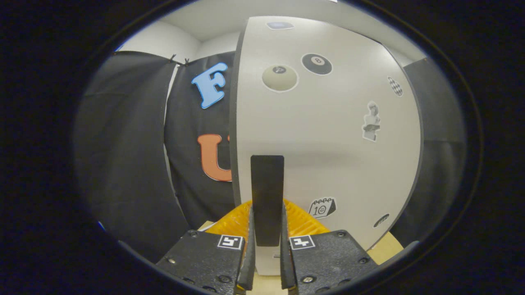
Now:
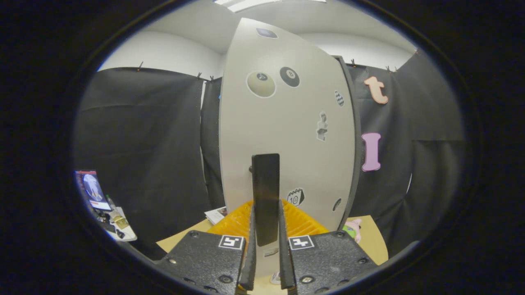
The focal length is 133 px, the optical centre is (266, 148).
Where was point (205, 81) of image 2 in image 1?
[178, 64]
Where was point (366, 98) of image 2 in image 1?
hidden
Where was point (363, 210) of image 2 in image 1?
hidden
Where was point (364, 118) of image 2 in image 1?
hidden
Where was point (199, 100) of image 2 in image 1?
[167, 87]
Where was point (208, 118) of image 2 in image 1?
[177, 108]
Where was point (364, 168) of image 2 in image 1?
hidden
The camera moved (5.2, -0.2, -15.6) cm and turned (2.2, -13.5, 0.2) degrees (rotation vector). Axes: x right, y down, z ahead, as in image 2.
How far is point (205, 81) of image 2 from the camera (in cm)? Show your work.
In image 1: (178, 64)
Lens distortion: too large to triangulate
Depth: about 109.5 cm
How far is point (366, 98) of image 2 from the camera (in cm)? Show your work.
In image 1: hidden, so can't triangulate
Depth: about 71.6 cm
